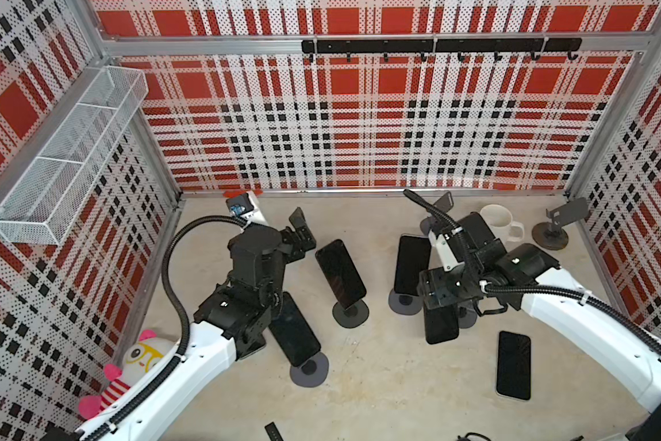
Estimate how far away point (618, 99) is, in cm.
101.8
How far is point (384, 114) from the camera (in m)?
1.088
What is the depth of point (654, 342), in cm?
45.9
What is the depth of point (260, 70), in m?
0.979
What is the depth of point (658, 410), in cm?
42.5
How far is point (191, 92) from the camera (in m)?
1.017
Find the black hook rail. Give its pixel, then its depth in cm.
(533, 46), 89.6 cm
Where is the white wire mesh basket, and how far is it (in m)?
(41, 207), 0.694 m
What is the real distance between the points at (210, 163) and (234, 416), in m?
0.685
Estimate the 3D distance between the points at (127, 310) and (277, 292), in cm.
63.2
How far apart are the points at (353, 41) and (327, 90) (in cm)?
16.1
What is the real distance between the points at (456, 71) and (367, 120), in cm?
24.8
